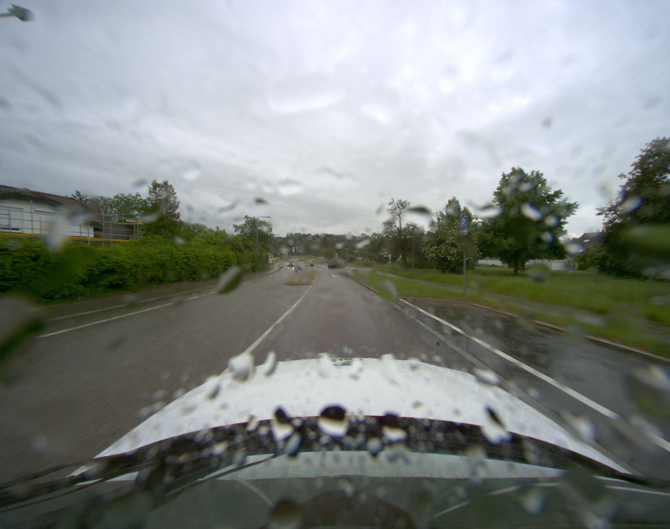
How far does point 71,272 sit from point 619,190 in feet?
114

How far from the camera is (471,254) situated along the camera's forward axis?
68.4 feet

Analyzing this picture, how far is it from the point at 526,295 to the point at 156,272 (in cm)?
1909

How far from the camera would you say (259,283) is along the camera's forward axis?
2179 cm

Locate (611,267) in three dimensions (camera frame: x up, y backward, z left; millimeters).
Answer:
(-432, -22600, -24515)

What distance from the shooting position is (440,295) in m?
10.1

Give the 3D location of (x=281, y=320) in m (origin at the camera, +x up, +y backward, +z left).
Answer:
(-1.61, -7.07, 1.65)

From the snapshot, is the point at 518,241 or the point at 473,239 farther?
the point at 473,239

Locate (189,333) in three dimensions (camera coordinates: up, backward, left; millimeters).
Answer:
(-1645, -5893, 3522)

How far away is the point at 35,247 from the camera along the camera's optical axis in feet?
28.5

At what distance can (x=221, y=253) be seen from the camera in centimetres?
2382

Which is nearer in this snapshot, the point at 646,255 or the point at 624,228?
the point at 624,228

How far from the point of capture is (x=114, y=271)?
483 inches

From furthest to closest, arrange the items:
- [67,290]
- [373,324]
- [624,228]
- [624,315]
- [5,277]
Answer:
1. [624,228]
2. [67,290]
3. [5,277]
4. [624,315]
5. [373,324]

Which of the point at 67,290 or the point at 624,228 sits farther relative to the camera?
the point at 624,228

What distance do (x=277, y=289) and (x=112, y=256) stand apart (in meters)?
8.23

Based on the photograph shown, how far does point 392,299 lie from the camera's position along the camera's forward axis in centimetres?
1120

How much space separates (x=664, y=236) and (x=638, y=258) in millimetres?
3848

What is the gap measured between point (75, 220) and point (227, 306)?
19.7 meters

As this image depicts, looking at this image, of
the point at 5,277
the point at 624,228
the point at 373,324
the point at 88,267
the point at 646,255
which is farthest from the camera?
the point at 646,255

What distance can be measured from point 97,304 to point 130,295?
2.55 metres

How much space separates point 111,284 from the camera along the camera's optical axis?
1214 centimetres

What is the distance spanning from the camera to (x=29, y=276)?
8.40 m
